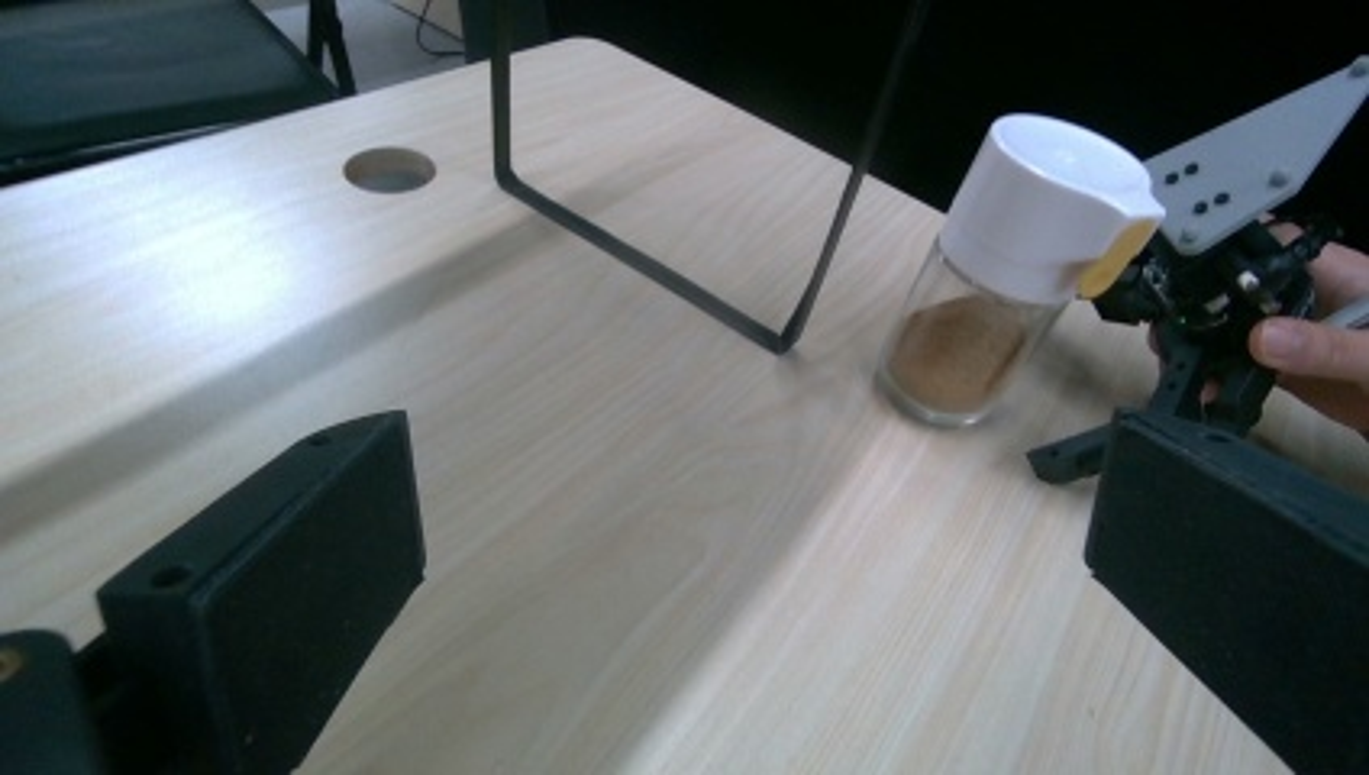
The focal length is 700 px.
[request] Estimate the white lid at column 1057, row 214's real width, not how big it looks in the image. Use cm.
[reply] 6.0
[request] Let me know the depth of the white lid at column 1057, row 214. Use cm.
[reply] 23.1
